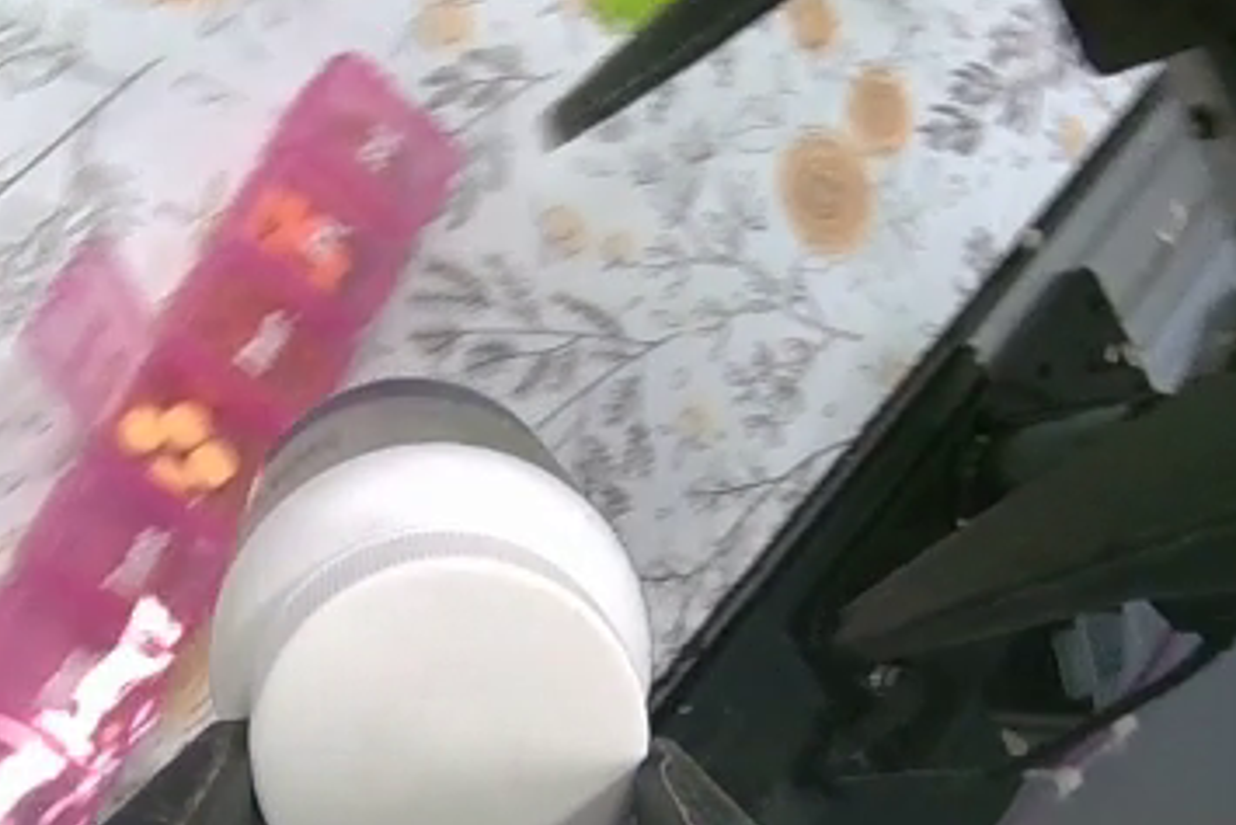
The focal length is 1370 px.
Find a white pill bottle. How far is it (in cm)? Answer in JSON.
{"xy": [429, 638], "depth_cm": 12.6}
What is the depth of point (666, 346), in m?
0.394
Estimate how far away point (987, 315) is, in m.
0.471
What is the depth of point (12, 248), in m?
0.295
